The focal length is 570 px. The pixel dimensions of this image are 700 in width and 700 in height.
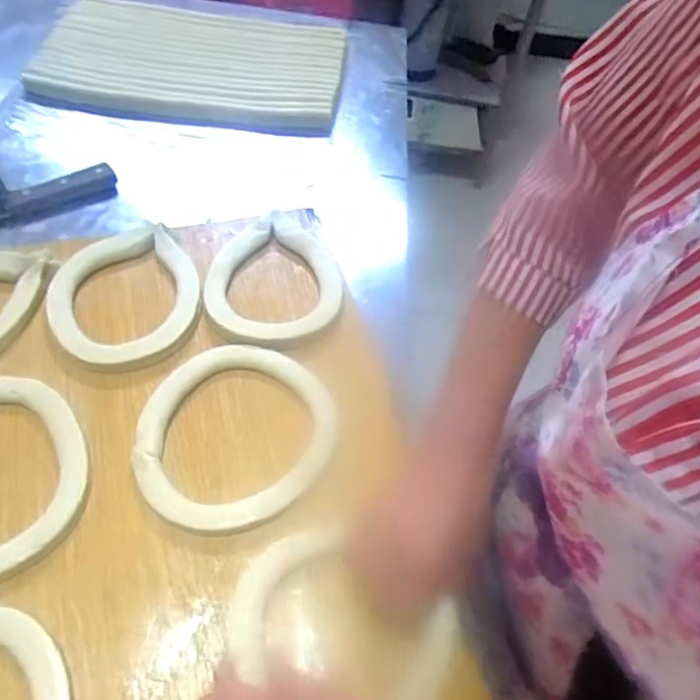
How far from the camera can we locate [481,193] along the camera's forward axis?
2.29m

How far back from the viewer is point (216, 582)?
0.43 metres

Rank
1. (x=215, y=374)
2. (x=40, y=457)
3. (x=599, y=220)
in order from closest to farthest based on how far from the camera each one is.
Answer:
(x=599, y=220)
(x=40, y=457)
(x=215, y=374)

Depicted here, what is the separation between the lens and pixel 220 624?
419 millimetres

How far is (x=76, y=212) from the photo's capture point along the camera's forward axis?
2.153 feet

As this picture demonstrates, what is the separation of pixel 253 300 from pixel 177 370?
0.13 meters

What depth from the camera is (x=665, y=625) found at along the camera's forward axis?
0.20 meters

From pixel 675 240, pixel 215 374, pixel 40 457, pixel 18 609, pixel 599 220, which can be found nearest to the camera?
pixel 675 240

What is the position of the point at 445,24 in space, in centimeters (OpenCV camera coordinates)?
(34.9, -119.1, 206.5)

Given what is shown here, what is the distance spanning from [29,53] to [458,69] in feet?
6.30

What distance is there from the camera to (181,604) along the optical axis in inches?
16.68

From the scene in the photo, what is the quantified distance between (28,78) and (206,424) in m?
0.60

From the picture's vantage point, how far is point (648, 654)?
20.9cm

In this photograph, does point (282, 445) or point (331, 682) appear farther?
point (282, 445)

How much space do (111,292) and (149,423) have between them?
7.06 inches

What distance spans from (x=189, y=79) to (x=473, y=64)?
75.62 inches

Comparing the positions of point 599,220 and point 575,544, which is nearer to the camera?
point 575,544

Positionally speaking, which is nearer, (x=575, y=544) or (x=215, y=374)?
(x=575, y=544)

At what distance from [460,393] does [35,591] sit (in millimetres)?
335

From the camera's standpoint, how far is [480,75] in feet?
7.95

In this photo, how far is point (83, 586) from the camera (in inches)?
16.59

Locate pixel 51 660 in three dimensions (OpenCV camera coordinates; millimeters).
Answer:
(-202, 210, 396)

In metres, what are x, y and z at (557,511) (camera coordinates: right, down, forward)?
(0.087, 0.067, 0.239)
